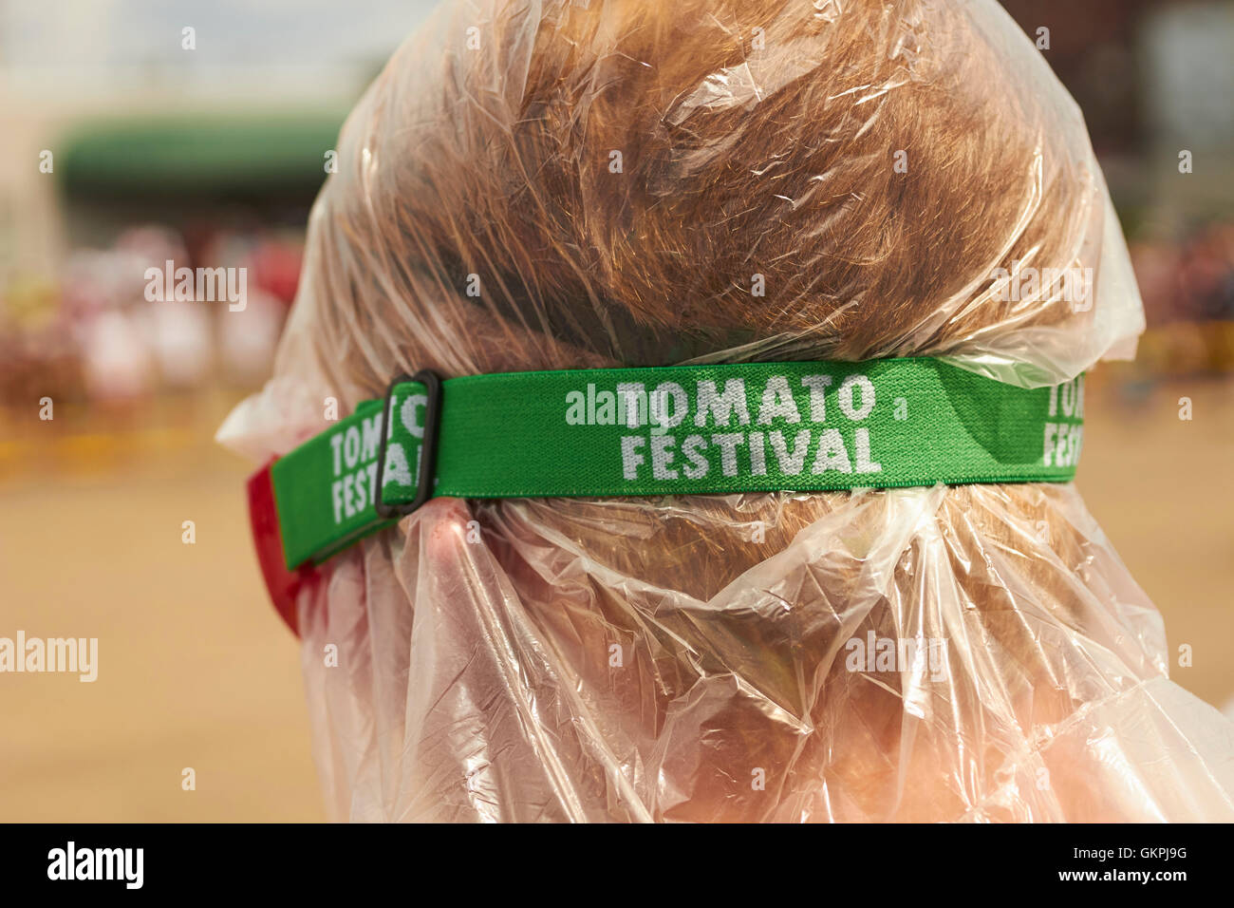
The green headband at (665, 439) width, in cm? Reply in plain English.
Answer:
Width-wise, the green headband at (665, 439) comes in at 2.6 centimeters.
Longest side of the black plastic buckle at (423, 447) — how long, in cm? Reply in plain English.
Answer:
At full length, the black plastic buckle at (423, 447) measures close to 3.2 centimeters.
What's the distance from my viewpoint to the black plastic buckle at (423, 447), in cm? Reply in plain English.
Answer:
From where the picture was taken, the black plastic buckle at (423, 447) is about 39.0 centimeters away.
